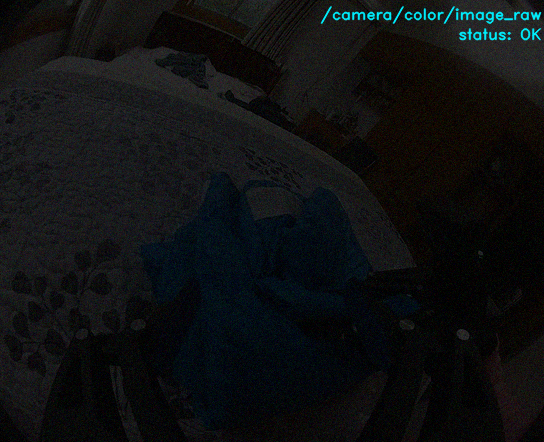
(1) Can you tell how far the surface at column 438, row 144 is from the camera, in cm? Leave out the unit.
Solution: 137.0
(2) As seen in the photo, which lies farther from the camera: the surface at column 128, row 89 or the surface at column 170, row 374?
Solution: surface at column 128, row 89
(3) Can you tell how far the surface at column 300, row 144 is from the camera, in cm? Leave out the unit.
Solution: 78.5
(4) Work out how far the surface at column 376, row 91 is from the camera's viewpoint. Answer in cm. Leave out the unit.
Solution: 246.8
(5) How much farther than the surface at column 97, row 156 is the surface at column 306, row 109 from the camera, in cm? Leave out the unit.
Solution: 266.6
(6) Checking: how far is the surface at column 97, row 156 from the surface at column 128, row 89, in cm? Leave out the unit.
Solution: 28.7
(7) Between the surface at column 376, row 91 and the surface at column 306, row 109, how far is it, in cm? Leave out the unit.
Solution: 109.6
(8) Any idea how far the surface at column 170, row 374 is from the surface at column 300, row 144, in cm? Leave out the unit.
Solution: 79.7
